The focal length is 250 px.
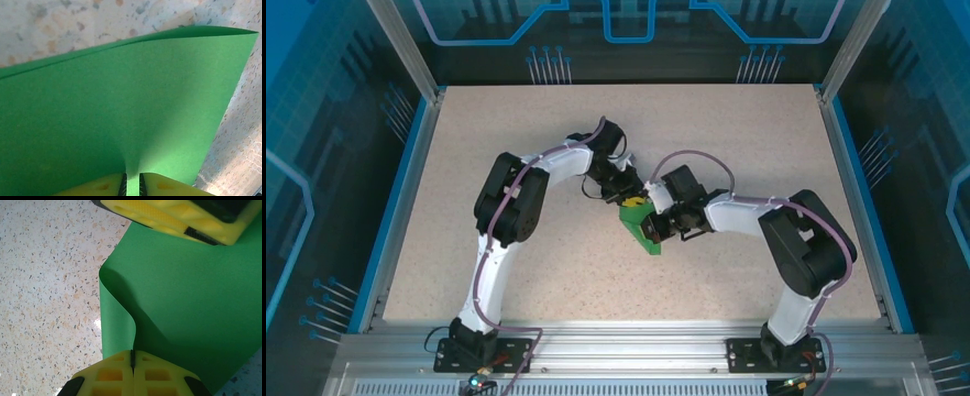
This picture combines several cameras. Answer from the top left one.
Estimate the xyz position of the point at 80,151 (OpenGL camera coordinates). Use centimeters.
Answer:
(-1.4, -1.4, -6.7)

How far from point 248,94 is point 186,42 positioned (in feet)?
0.30

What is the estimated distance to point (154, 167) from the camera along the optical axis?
0.333 feet

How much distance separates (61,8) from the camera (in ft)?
0.15

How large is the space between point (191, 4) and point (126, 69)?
28 mm

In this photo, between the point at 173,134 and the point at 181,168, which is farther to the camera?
the point at 181,168

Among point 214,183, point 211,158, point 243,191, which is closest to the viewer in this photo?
point 211,158

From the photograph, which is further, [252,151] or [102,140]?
[252,151]

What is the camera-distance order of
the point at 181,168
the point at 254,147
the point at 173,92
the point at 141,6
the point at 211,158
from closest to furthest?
the point at 141,6, the point at 173,92, the point at 181,168, the point at 211,158, the point at 254,147

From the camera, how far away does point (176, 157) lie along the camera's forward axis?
0.11 meters

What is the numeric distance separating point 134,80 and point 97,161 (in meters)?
0.03

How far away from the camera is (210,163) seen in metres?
0.17

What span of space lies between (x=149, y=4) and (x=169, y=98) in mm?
32

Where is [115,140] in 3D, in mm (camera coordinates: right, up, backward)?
(-5, -13, -75)

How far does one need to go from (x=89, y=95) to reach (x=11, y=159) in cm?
2.2

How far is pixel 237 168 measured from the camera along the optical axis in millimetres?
231

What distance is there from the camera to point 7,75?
0.149 ft

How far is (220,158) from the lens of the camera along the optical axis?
17.7 cm

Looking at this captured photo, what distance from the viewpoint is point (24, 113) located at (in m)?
0.05

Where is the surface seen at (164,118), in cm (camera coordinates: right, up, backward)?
(1.2, -0.7, -8.6)

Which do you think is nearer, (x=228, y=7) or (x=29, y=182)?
(x=29, y=182)

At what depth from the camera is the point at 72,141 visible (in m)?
0.06

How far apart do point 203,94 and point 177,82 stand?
0.02 metres
